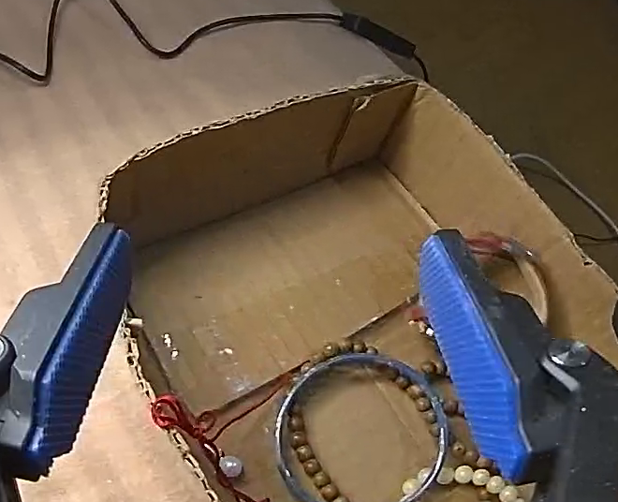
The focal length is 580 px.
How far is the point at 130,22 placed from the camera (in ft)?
1.028

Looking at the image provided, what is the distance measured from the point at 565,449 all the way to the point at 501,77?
966 mm

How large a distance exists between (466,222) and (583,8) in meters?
1.172

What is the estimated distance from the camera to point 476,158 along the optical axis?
26.0 cm

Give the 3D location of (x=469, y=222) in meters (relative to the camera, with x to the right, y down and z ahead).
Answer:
(0.079, -0.012, 0.278)

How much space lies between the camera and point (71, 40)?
1.007 feet

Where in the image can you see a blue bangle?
(364,436)

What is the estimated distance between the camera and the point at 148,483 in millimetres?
208

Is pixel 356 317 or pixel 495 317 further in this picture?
pixel 356 317

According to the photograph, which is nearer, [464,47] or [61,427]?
[61,427]

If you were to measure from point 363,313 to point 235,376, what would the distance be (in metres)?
0.065

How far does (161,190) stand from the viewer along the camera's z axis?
0.225 meters

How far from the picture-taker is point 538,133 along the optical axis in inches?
34.28

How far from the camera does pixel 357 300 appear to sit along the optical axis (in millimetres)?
262

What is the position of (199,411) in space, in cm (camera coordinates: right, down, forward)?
(-4.1, 6.5, 22.0)

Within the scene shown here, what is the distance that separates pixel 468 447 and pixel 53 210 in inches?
8.48

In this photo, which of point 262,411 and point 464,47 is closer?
point 262,411

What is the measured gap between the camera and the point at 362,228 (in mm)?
283
